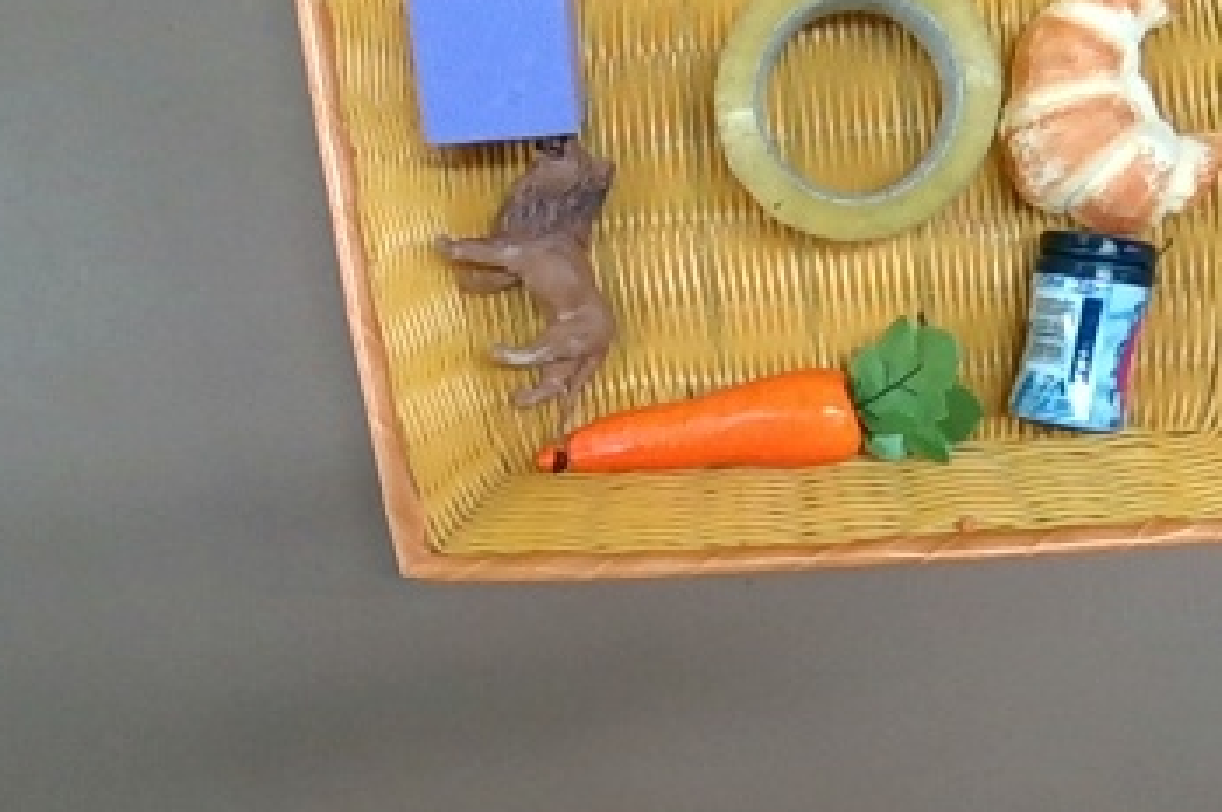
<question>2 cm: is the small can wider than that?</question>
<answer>Yep</answer>
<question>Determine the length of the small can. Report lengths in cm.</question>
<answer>8</answer>
